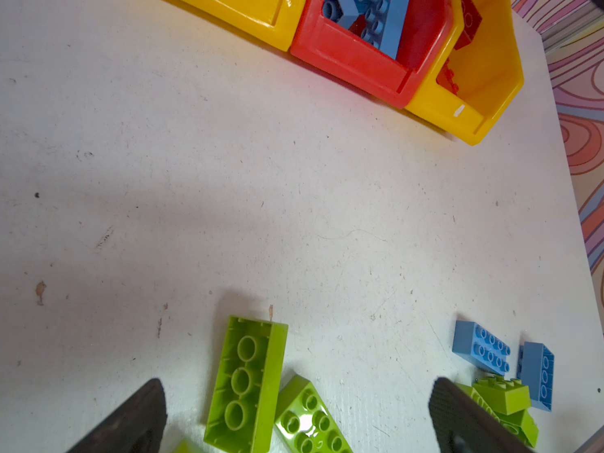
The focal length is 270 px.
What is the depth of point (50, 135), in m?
0.144
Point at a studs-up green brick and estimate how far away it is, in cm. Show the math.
Position in the image: (315, 442)
Edge pixels: (289, 448), (334, 421)
Size in the image = sqrt((334 - 289)**2 + (448 - 421)**2) = 52 px
True size ~ 3.2 cm
Depth = focal length * true size / size in the image = 270 * 3.2 / 52 = 16.6 cm
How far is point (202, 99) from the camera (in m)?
0.188
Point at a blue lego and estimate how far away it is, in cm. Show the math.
Position in the image: (479, 347)
Edge pixels: (454, 331), (509, 366)
Size in the image = sqrt((509 - 454)**2 + (366 - 331)**2) = 65 px
True size ~ 6.8 cm
Depth = focal length * true size / size in the image = 270 * 6.8 / 65 = 28.2 cm
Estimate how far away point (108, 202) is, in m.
0.153
